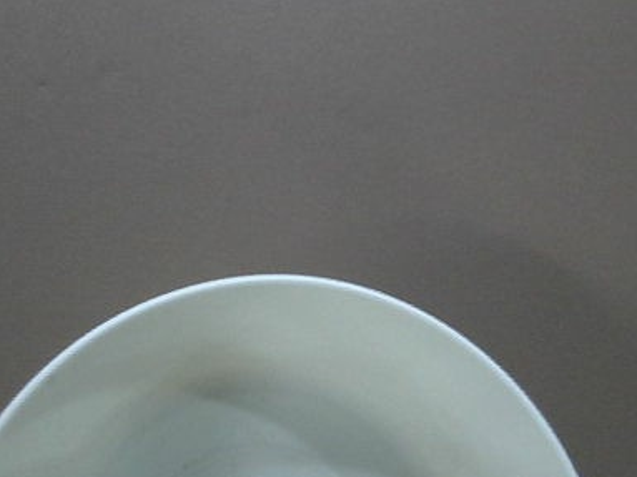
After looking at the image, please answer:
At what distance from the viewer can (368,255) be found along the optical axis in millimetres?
203

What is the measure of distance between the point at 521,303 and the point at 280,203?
0.227 feet

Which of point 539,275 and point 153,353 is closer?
point 153,353

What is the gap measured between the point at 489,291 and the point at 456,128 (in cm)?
4.7

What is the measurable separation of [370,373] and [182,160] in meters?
0.073

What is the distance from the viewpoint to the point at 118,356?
5.95 inches

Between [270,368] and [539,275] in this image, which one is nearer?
[270,368]

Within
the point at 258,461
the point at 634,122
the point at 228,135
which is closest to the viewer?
the point at 258,461

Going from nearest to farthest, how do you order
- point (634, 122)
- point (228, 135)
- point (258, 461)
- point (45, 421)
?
point (45, 421) < point (258, 461) < point (228, 135) < point (634, 122)

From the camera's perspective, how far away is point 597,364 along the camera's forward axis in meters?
0.206

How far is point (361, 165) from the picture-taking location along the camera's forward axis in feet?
0.686

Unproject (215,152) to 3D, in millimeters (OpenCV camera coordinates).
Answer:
(-27, -23, 202)

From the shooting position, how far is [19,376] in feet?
0.585

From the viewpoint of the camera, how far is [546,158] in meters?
0.220

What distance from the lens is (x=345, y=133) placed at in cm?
21.1

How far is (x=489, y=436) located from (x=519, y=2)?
0.439 feet

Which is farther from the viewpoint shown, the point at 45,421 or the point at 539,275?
the point at 539,275

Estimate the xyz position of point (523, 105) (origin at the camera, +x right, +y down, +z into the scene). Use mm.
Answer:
(58, -38, 223)

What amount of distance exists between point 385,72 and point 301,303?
0.088 metres

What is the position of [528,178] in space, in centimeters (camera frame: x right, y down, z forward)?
(5.8, -1.7, 21.7)

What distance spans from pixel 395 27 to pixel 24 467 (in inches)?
5.95

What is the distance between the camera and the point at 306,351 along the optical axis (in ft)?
0.580

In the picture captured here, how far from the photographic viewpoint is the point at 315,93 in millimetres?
212
